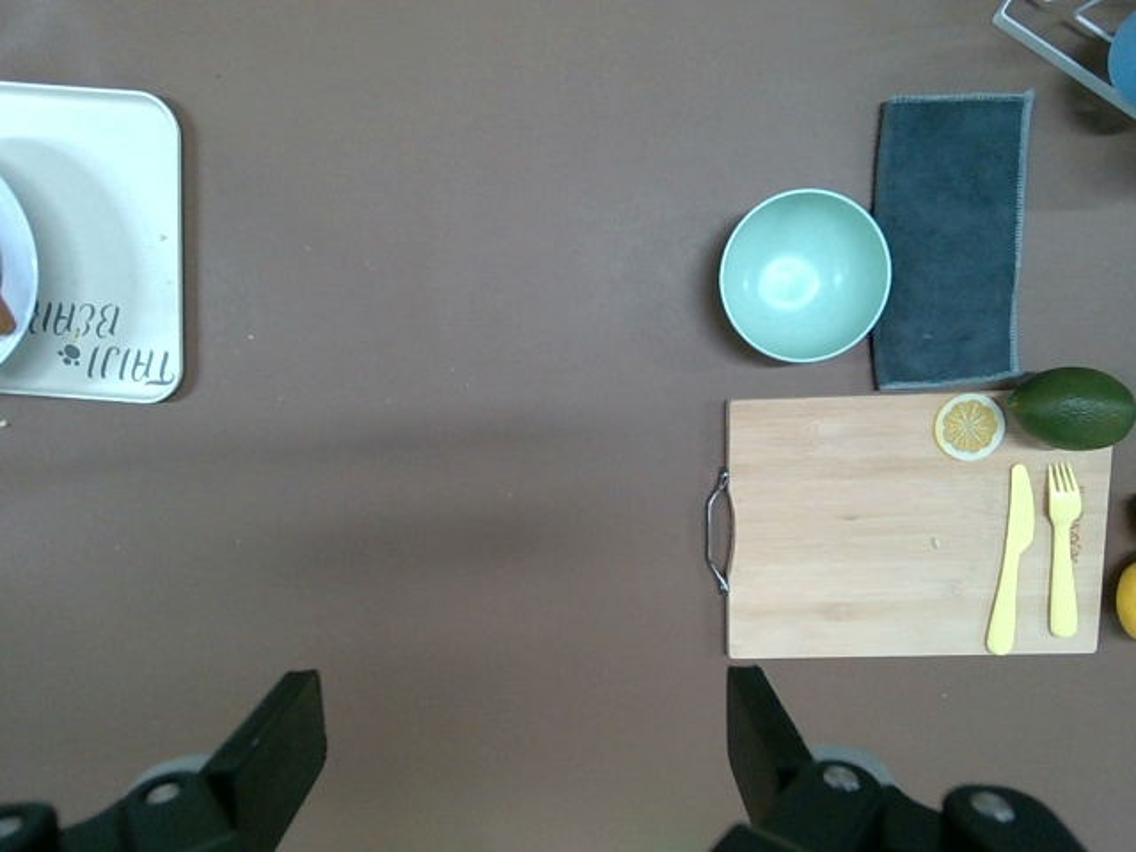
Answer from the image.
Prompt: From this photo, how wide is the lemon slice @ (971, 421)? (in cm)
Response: 5.9cm

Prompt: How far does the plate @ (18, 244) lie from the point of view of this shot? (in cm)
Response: 56.3cm

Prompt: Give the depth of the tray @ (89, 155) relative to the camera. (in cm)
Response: 59.1cm

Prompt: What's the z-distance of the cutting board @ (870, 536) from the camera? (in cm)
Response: 60.5cm

